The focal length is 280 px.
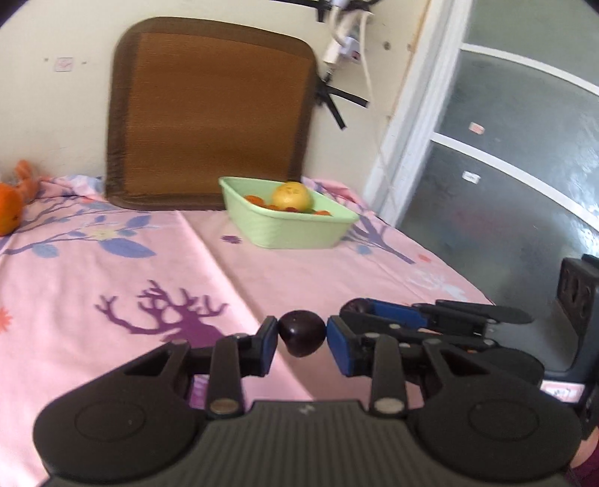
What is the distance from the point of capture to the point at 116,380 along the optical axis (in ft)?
0.194

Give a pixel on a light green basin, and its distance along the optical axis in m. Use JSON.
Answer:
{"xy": [299, 234], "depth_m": 0.349}

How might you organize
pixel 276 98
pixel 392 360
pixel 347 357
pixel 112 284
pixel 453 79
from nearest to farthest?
pixel 392 360 → pixel 347 357 → pixel 112 284 → pixel 276 98 → pixel 453 79

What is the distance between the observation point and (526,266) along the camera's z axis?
450mm

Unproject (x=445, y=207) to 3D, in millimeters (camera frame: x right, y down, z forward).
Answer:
(331, -118, 598)

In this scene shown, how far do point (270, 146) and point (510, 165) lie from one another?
0.507m

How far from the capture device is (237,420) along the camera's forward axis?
53mm

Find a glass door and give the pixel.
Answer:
(505, 150)

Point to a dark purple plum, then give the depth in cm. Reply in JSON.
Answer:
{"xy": [301, 342], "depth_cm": 13.9}

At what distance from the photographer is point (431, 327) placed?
0.194 m

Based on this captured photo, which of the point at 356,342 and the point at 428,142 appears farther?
the point at 428,142

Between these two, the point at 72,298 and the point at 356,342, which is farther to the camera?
the point at 72,298

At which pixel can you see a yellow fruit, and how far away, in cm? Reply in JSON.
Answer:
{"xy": [292, 194], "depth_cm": 43.4}

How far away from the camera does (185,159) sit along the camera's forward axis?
1.404ft

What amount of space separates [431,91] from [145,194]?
69.2 cm

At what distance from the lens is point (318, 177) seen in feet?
2.116

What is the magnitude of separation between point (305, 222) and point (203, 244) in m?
0.125

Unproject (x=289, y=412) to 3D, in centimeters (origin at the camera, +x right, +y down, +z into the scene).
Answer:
(-0.4, 3.5, 5.7)

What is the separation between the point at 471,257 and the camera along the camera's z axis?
558 millimetres

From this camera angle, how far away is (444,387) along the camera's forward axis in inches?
2.46

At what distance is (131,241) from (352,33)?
0.545 m
